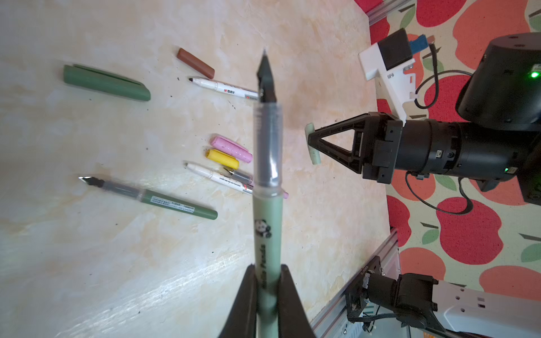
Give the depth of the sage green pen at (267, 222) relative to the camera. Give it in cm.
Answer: 7.1
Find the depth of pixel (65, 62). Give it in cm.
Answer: 15.3
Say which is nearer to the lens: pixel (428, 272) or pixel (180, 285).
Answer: pixel (180, 285)
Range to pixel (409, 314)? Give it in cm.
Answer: 38.0
